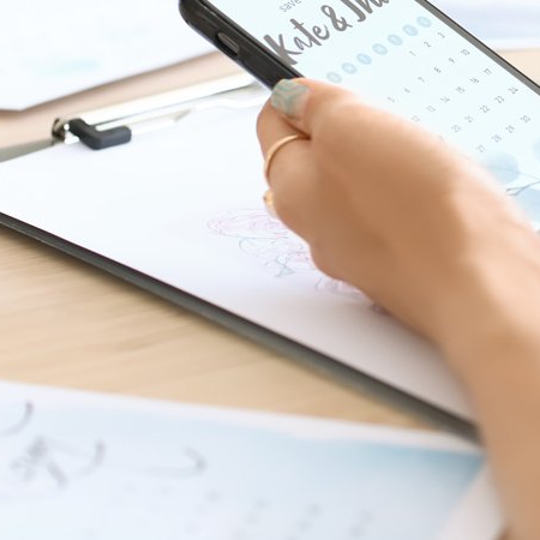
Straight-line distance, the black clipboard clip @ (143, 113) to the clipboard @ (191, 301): 12.3 centimetres.
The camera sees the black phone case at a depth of 78.7 centimetres.
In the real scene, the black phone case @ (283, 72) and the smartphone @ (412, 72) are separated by 4.6 centimetres, point to point.
